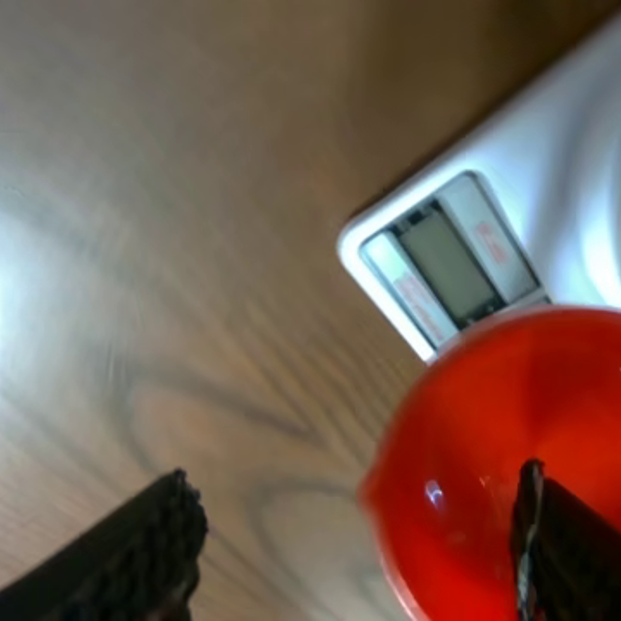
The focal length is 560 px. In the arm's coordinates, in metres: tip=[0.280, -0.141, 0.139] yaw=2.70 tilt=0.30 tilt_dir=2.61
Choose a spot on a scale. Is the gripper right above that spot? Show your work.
Scale: at (483, 242)
Going straight down, the gripper lands at: (249, 227)
Error right in the picture ≈ 0.092 m
Error up in the picture ≈ -0.007 m
Picture right, in the arm's axes = (cos(yaw), sin(yaw)) = (cos(2.70), sin(2.70)) = (-0.904, 0.427)
Picture up, in the arm's axes = (-sin(yaw), cos(yaw)) = (-0.427, -0.904)
Move = error right × picture right + error up × picture up = 0.092 × (-0.904, 0.427) + (-0.007) × (-0.427, -0.904) = (-0.080, 0.046) m
New position = tip + move = (0.280, -0.141) + (-0.080, 0.046) = (0.200, -0.095) m
Length of the move = √((-0.080)² + 0.046²) = 0.092 m
Lined up (within 0.02 m)? 0.092 ≥ 0.02, so no
